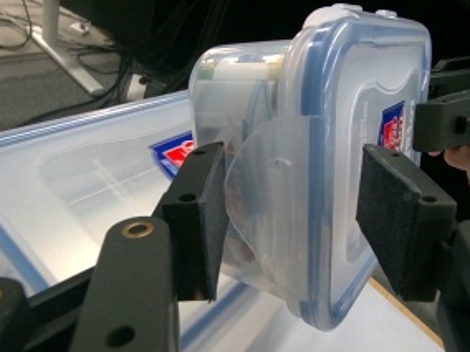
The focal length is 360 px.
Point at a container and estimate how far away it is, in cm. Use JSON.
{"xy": [300, 98], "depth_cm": 10.0}
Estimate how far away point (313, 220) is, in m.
0.110
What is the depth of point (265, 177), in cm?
11.6
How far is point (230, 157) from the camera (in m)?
0.129
